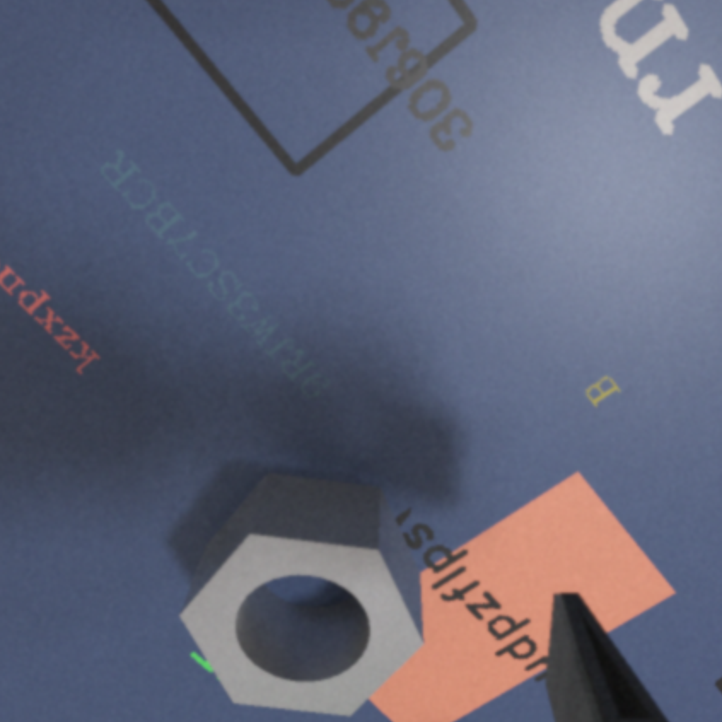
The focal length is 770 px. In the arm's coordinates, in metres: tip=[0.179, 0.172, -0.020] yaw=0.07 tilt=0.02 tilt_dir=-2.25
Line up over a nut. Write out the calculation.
Nut: at (292, 635)
Spot straight below the gripper: (257, 550)
Error right in the picture ≈ 0.004 m
Error up in the picture ≈ -0.029 m
Picture right, in the arm's axes = (cos(yaw), sin(yaw)) = (cos(0.07), sin(0.07)) = (0.998, 0.070)
Picture up, in the arm's axes = (-sin(yaw), cos(yaw)) = (-0.070, 0.998)
Move = error right · picture right + error up · picture up = 0.004 · (0.998, 0.070) + (-0.029) · (-0.070, 0.998) = (0.006, -0.029) m
New position = tip + move = (0.179, 0.172) + (0.006, -0.029) = (0.185, 0.143) m
Distance to move = √(0.006² + (-0.029)²) = 0.030 m
Lined up before moving (within 0.02 m)? 0.030 ≥ 0.02, so no
